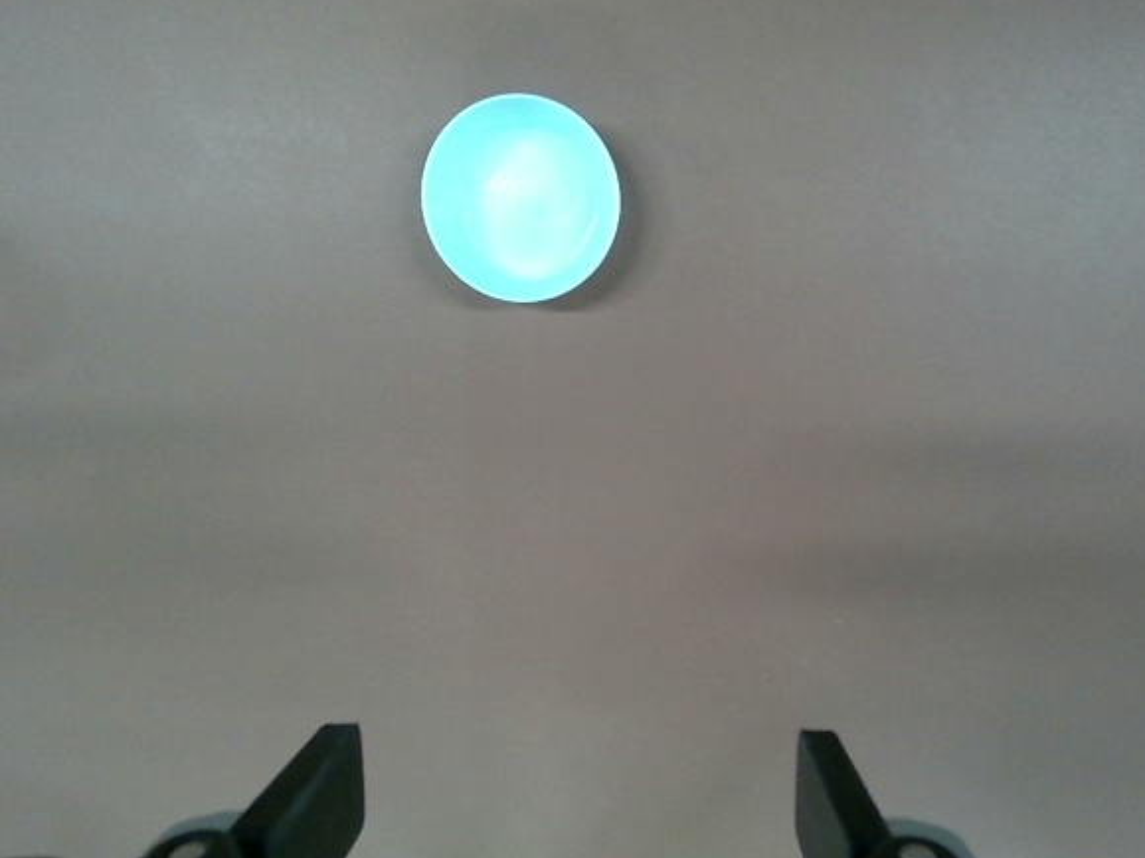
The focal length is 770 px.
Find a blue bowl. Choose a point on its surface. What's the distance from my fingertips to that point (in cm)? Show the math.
Where the fingertips would meet: pixel (587, 746), depth ≈ 16.4 cm
Blue bowl: pixel (521, 186), depth ≈ 48.2 cm
Ahead = object depth - fingertip depth = 48.2 - 16.4 = 31.8 cm
Right of the fingertips ≈ -6.3 cm
Down from the fingertips ≈ -23.7 cm
Total distance = sqrt(ahead^2 + right^2 + down^2) = sqrt(31.8^2 + (-6.3)^2 + (-23.7)^2) = 40.2 cm
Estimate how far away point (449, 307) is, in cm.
51.7
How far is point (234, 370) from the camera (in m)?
0.528
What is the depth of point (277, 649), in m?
0.582
